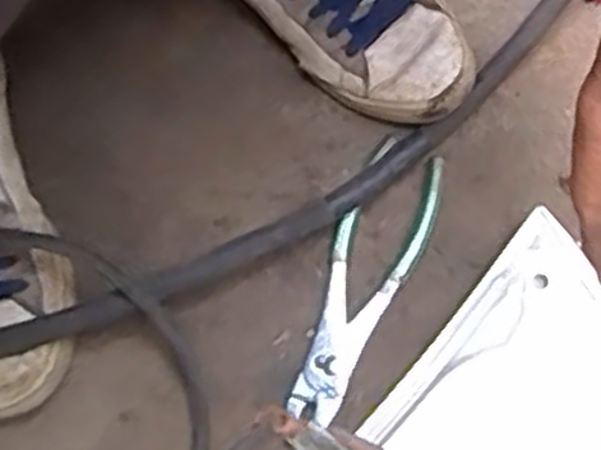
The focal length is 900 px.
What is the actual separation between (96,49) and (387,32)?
0.688 ft

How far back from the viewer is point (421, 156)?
1.928ft

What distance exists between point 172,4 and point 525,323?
1.101 ft

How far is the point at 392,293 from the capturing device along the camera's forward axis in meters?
0.581

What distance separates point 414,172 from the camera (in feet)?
1.971

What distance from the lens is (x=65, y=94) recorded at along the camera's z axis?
65.1 centimetres

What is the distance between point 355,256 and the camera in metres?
0.600

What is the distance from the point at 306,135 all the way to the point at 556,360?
223 mm

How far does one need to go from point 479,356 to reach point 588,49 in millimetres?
228

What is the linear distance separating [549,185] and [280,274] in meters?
0.189

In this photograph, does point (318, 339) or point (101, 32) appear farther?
point (101, 32)

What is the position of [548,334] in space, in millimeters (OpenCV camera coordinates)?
(151, 67, 537)

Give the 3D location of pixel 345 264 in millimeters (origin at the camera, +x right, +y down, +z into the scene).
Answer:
(31, 24, 587)

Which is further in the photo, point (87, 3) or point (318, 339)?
point (87, 3)

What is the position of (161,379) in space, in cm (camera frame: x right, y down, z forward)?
(-8.3, 9.5, 60.7)

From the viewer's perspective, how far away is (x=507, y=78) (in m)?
0.611

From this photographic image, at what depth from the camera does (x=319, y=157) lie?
608mm

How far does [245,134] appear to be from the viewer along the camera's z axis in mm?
621

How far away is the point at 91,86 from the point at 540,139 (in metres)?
0.311

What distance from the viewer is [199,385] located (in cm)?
59.2
